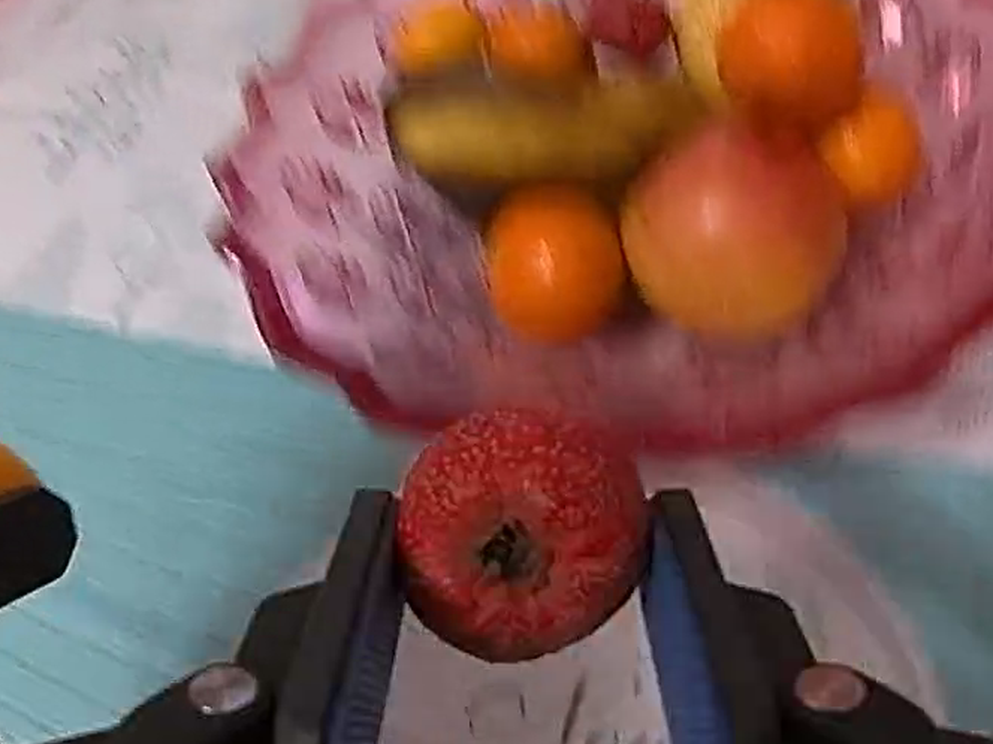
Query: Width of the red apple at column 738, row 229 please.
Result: Approximately 6.4 centimeters.
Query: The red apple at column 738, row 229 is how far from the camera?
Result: About 24.6 centimeters from the camera.
